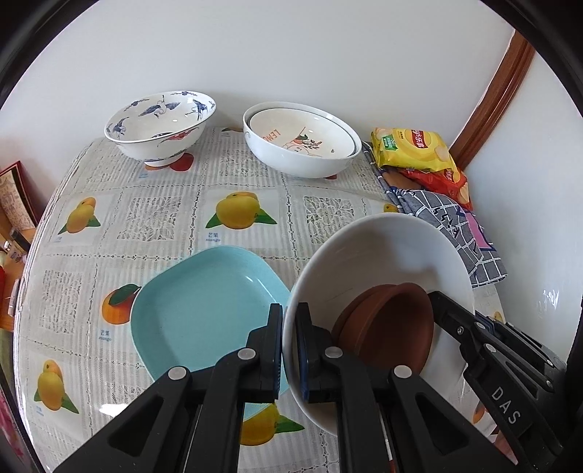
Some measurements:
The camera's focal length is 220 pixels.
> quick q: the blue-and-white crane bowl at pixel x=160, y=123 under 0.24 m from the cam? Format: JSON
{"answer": false}
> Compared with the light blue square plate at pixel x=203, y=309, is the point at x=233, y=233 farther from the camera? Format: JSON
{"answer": true}
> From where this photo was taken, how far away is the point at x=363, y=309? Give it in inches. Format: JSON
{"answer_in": 3.7}
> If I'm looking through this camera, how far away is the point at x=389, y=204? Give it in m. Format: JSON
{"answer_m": 0.356}
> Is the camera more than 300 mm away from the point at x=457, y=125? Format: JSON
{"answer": true}
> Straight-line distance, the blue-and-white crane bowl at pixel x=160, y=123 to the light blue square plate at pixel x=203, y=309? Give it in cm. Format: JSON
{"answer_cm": 34.6}
